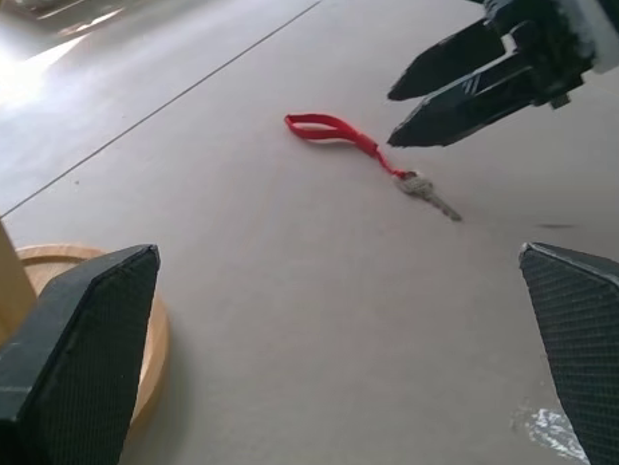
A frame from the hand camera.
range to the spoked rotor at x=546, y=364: Not in the image.
